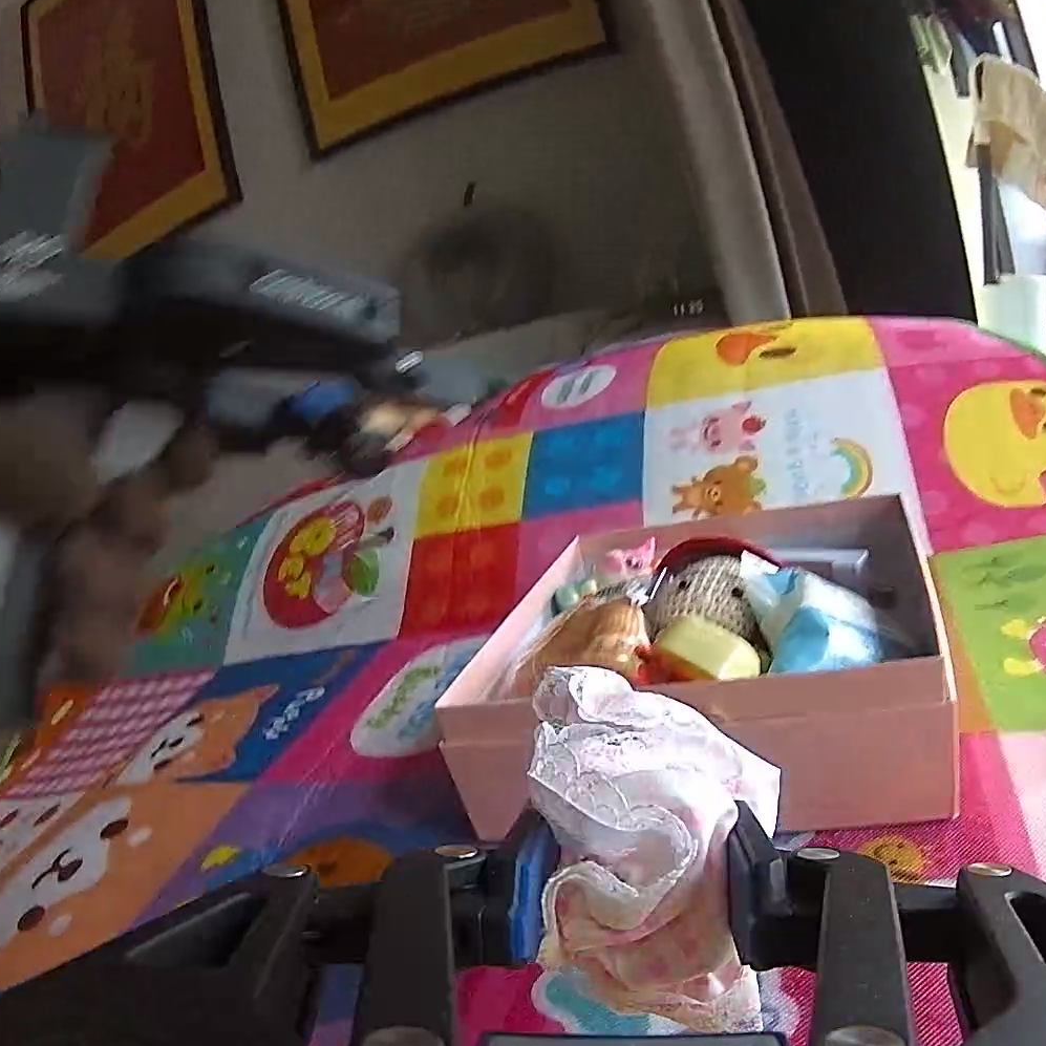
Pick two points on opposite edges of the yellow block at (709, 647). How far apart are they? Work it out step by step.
Actual size ~ 3.6 cm
Edges: (654, 647), (753, 647)
Size in pixels = 753 - 654 = 99 px
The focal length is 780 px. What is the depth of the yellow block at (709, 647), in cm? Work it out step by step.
Distance = focal length * actual size / size in pixels = 780 * 3.6 / 99 = 28.4 cm
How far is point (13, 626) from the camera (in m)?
0.148
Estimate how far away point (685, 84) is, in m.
0.828
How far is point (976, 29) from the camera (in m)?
1.830
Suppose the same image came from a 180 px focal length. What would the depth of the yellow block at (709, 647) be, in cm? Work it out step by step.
Distance = focal length * actual size / size in pixels = 180 * 3.6 / 99 = 6.5 cm
